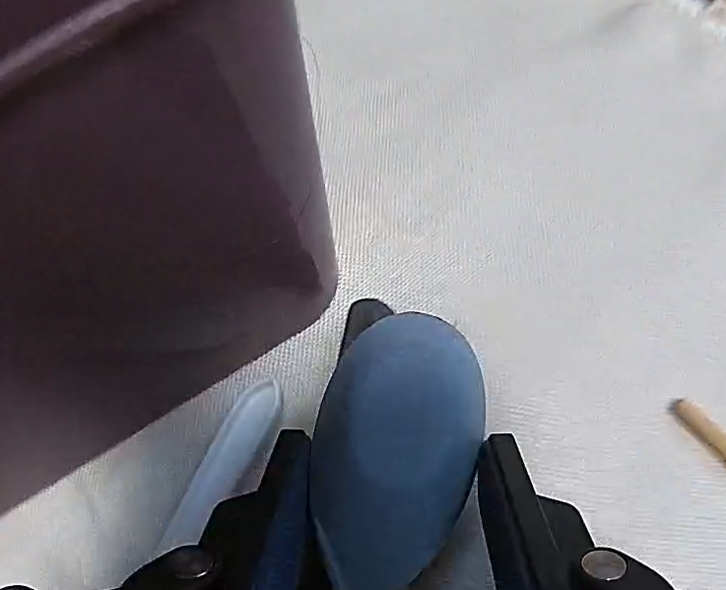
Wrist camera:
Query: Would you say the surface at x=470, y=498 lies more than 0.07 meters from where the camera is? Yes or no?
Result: Yes.
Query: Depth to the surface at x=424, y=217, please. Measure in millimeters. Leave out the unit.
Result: 162
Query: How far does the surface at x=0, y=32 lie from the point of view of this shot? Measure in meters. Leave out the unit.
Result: 0.111
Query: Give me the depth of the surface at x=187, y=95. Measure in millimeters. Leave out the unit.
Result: 77
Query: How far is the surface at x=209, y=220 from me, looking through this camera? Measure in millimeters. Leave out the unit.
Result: 101
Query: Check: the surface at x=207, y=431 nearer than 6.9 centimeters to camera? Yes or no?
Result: No.
